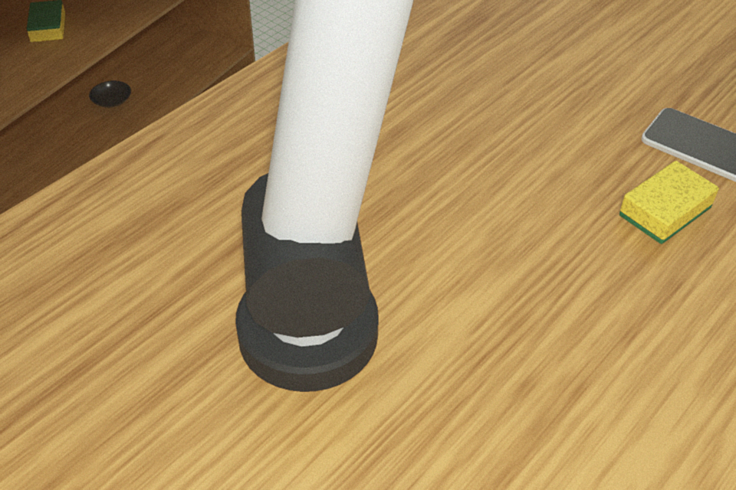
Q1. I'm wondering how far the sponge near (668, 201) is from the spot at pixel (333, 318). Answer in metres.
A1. ~0.397 m

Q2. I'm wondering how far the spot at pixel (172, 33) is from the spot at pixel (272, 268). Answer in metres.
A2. ~1.493 m

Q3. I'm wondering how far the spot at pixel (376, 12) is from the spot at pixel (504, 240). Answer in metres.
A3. ~0.419 m

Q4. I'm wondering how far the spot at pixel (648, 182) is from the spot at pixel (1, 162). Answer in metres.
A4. ~1.279 m

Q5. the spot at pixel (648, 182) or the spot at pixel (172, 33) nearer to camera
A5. the spot at pixel (648, 182)

